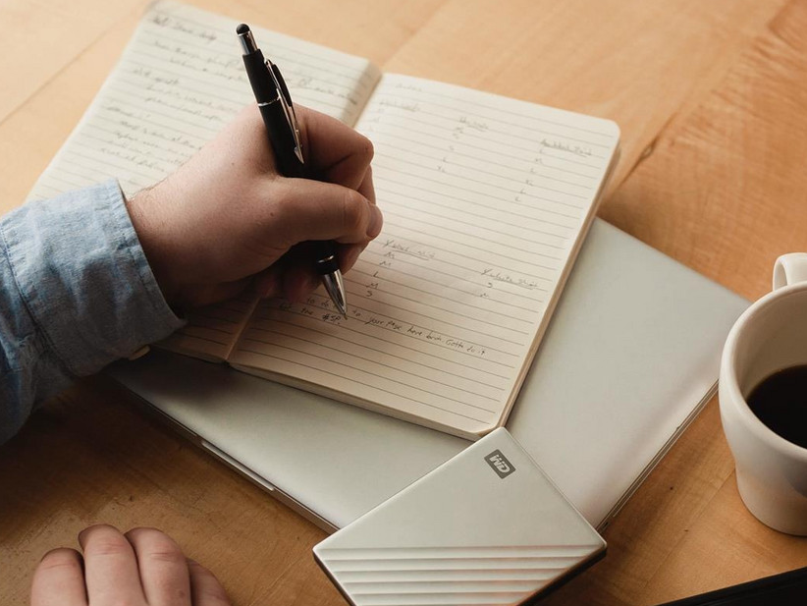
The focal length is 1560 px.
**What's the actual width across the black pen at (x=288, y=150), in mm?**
13 mm.

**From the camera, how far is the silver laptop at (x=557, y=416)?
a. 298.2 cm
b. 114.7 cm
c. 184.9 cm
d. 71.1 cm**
d

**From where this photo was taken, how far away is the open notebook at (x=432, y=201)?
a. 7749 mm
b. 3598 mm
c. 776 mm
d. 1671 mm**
c

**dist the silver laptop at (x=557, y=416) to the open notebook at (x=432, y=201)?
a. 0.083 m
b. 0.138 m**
b

